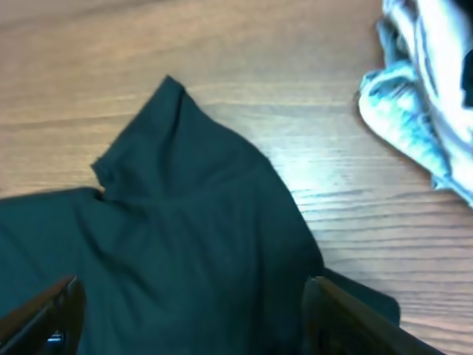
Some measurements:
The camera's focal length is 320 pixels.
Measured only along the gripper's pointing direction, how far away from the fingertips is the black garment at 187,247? 8.6 in.
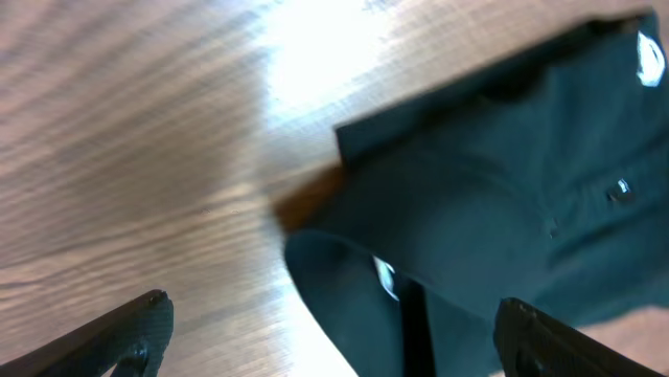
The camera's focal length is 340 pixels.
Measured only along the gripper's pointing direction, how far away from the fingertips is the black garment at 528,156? 5.4 in.
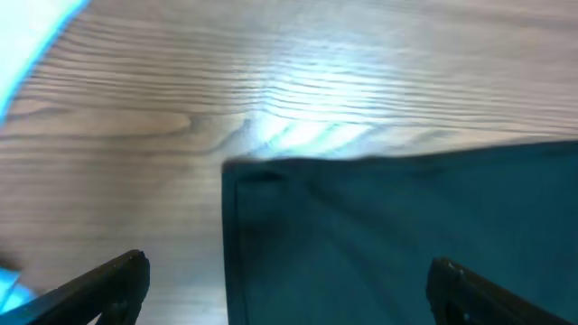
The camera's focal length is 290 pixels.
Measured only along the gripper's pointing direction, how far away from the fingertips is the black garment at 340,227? 4.2 in.
